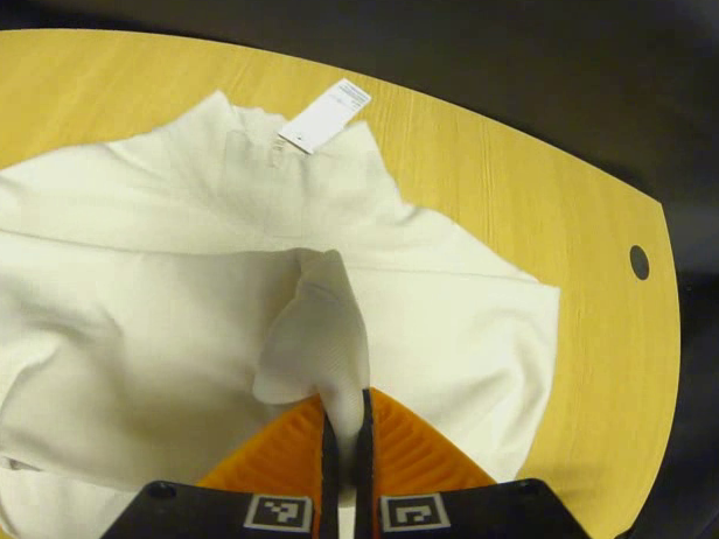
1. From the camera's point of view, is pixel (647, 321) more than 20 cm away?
Yes.
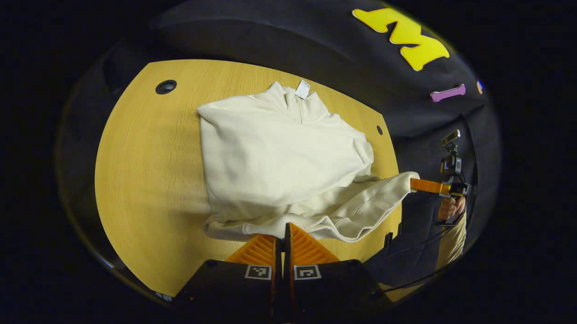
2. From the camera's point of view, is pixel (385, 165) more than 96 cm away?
No.
